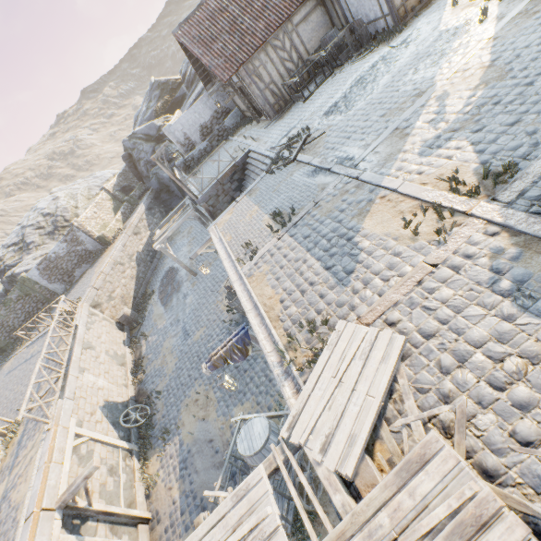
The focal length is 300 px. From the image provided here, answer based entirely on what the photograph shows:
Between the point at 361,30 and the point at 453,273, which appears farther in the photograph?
the point at 361,30

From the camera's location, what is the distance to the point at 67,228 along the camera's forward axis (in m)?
30.2

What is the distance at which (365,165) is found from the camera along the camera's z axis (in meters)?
7.77

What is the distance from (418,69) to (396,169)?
4.74 metres

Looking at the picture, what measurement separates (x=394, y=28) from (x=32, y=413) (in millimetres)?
21803

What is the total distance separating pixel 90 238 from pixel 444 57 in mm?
26515

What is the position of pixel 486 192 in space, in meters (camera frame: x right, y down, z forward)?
(3.59, -1.29, 4.95)

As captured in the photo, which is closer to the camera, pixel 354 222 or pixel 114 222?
pixel 354 222

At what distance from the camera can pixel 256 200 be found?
435 inches

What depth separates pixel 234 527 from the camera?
12.9ft

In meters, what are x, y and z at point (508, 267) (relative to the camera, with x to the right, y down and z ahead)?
(3.21, -0.04, 4.01)

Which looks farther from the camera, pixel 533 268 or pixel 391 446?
pixel 533 268

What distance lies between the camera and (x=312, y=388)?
4.52 m

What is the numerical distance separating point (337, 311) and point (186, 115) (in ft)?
66.4

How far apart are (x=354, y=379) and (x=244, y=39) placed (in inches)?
658

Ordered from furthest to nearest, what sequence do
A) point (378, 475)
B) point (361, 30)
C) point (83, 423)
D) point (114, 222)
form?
point (114, 222) > point (361, 30) > point (83, 423) > point (378, 475)

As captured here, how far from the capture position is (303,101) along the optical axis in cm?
1451

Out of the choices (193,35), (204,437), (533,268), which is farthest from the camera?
(193,35)

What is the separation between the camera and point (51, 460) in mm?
8814

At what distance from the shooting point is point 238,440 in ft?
22.3

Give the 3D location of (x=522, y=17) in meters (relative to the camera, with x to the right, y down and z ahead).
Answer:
(6.19, -6.20, 7.35)

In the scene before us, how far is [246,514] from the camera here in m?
3.94

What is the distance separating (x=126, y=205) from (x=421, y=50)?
88.7 feet
